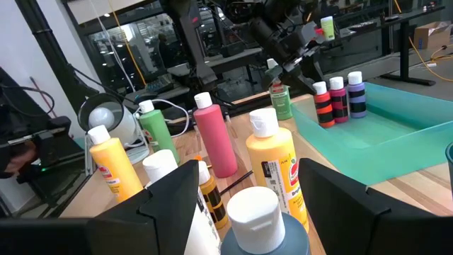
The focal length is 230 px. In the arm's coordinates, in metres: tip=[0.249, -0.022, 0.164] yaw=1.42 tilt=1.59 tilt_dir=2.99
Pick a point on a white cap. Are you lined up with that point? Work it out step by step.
White cap: pixel (253, 211)
Going straight down, the gripper lands at: (269, 222)
Gap right in the picture ≈ -0.007 m
Gap up in the picture ≈ 0.005 m
Picture right, in the arm's axes = (cos(yaw), sin(yaw)) = (cos(1.42), sin(1.42)) = (0.150, 0.989)
Picture up, in the arm's axes = (-sin(yaw), cos(yaw)) = (-0.989, 0.150)
Move = gap right * picture right + gap up * picture up = -0.007 * (0.150, 0.989) + 0.005 * (-0.989, 0.150) = (-0.006, -0.006) m
Goal = tip + move = (0.249, -0.022) + (-0.006, -0.006) = (0.243, -0.028) m
Length of the move = sqrt((-0.006)^2 + (-0.006)^2) = 0.008 m
Lined up (within 0.02 m)? 0.008 < 0.02, so yes
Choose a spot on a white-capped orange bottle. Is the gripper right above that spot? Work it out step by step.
White-capped orange bottle: pixel (115, 167)
Going straight down, the gripper lands at: (269, 222)
Gap right in the picture ≈ -0.236 m
Gap up in the picture ≈ 0.242 m
Picture right, in the arm's axes = (cos(yaw), sin(yaw)) = (cos(1.42), sin(1.42)) = (0.150, 0.989)
Picture up, in the arm's axes = (-sin(yaw), cos(yaw)) = (-0.989, 0.150)
Move = gap right * picture right + gap up * picture up = -0.236 * (0.150, 0.989) + 0.242 * (-0.989, 0.150) = (-0.275, -0.197) m
Goal = tip + move = (0.249, -0.022) + (-0.275, -0.197) = (-0.026, -0.219) m
Length of the move = sqrt((-0.275)^2 + (-0.197)^2) = 0.338 m
Lined up (within 0.02 m)? 0.338 >= 0.02, so no
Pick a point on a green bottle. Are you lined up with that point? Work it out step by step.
Green bottle: pixel (151, 120)
Going straight down, the gripper lands at: (269, 222)
Gap right in the picture ≈ -0.205 m
Gap up in the picture ≈ 0.378 m
Picture right, in the arm's axes = (cos(yaw), sin(yaw)) = (cos(1.42), sin(1.42)) = (0.150, 0.989)
Picture up, in the arm's axes = (-sin(yaw), cos(yaw)) = (-0.989, 0.150)
Move = gap right * picture right + gap up * picture up = -0.205 * (0.150, 0.989) + 0.378 * (-0.989, 0.150) = (-0.405, -0.146) m
Goal = tip + move = (0.249, -0.022) + (-0.405, -0.146) = (-0.156, -0.168) m
Length of the move = sqrt((-0.405)^2 + (-0.146)^2) = 0.431 m
Lined up (within 0.02 m)? 0.431 >= 0.02, so no
